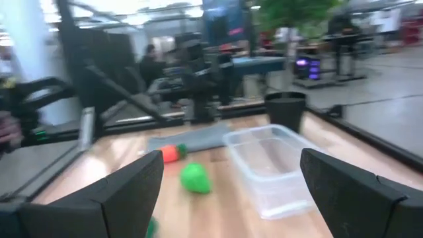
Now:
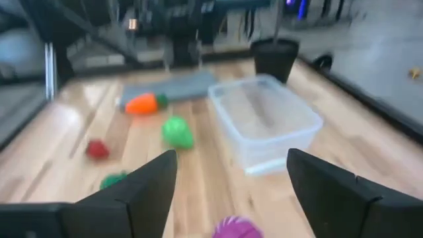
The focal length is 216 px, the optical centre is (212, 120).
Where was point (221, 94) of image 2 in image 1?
[236, 140]
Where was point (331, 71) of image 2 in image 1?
[343, 121]
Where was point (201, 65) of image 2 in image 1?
[219, 120]
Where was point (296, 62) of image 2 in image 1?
[307, 114]
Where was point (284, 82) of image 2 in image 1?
[297, 132]
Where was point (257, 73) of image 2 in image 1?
[271, 124]
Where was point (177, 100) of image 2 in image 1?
[196, 150]
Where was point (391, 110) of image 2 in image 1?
[412, 152]
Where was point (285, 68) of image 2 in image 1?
[296, 117]
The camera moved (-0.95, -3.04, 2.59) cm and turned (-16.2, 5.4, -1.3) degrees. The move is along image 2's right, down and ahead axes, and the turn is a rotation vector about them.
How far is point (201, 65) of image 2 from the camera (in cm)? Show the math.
Same point in image 1: (219, 120)
Lens distortion: small
Without the rotation = (219, 120) rotated by (16.2, -5.4, 1.3) degrees = (199, 57)
Parallax in y = 57 - 65 = -8 px, too small to triangulate
Depth by eye ~ 69.4 cm
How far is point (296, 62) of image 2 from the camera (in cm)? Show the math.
Same point in image 1: (307, 114)
Lens distortion: small
Without the rotation = (307, 114) rotated by (16.2, -5.4, 1.3) degrees = (288, 54)
Parallax in x = 288 - 296 = -8 px, too small to triangulate
Depth by eye ~ 67.7 cm
